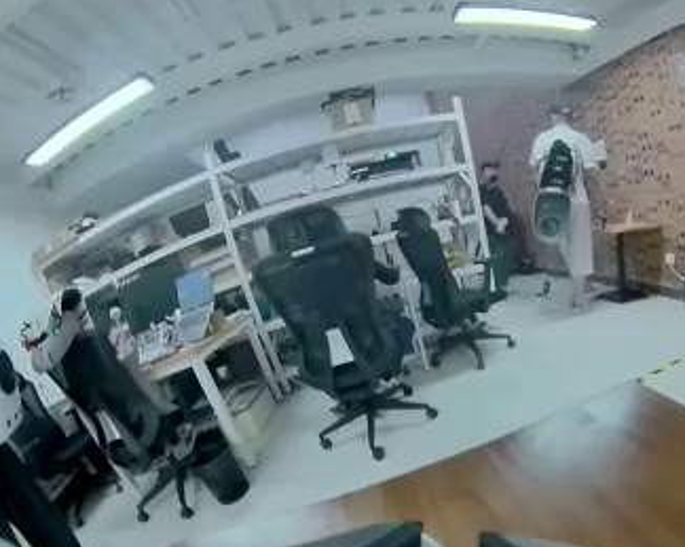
Operator: Check whether the distance from the camera to the point at column 261, row 415 is below 100 cm. Answer yes or no.
Robot: No.
Operator: which is nearer, the point at column 607, row 125 or the point at column 184, row 336
Robot: The point at column 184, row 336.
Operator: How far are the point at column 237, row 467 and the point at column 261, row 415 from each other?
Robot: Roughly 70 cm.
Operator: Depth to the point at column 645, row 286, please.
Robot: Roughly 227 cm.
Operator: the point at column 237, row 467 vs the point at column 546, row 77, which is further away
Robot: The point at column 546, row 77.
